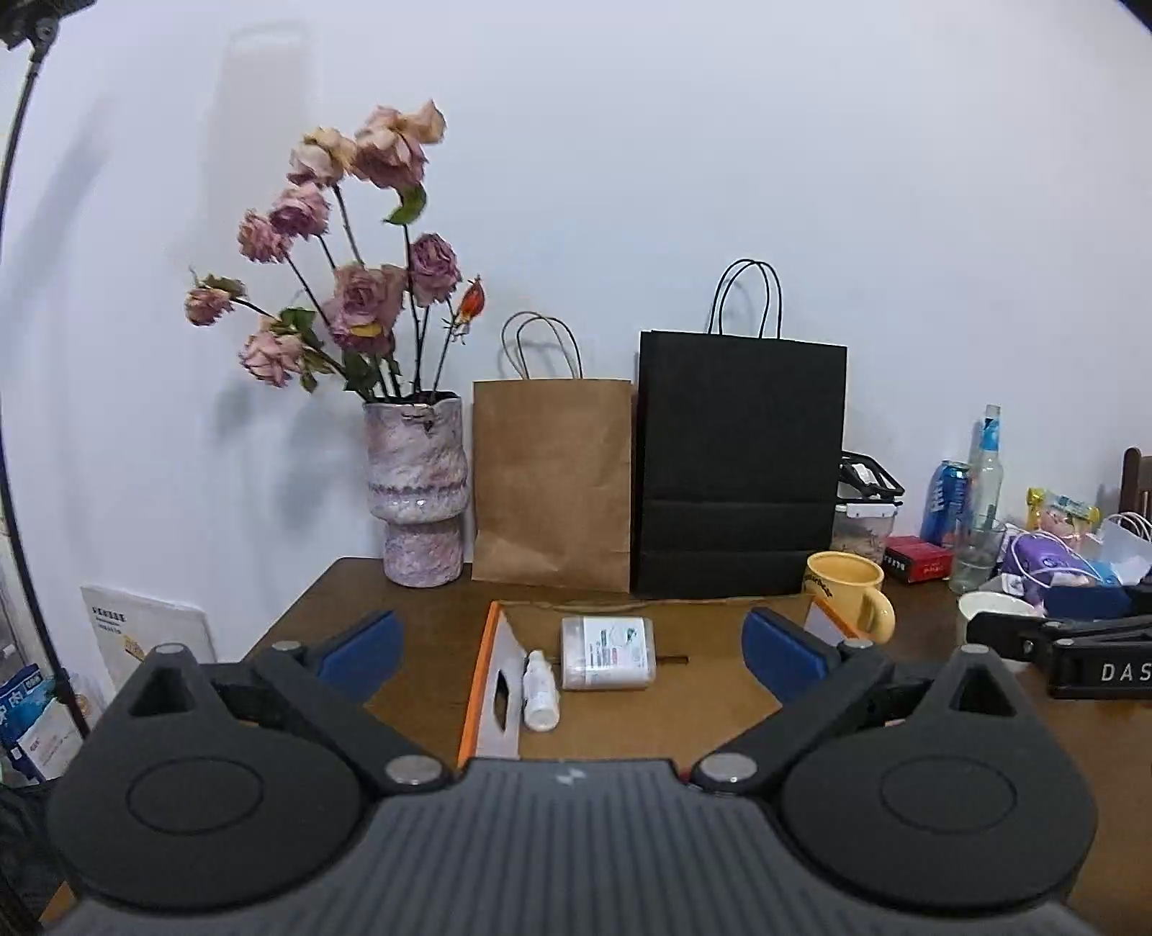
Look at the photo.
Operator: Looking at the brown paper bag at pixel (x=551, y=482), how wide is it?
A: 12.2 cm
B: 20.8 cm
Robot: B
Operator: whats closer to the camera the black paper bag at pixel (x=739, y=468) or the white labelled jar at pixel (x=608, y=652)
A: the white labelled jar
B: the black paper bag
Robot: A
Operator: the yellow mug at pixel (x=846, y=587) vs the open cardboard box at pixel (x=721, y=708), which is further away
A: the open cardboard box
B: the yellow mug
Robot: B
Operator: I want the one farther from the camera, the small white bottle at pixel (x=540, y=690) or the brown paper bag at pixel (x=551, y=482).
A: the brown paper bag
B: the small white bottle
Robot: A
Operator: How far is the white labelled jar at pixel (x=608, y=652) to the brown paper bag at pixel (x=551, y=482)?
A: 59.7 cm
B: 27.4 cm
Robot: B
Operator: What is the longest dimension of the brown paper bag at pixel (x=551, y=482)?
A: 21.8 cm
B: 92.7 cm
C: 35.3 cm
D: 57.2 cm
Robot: C
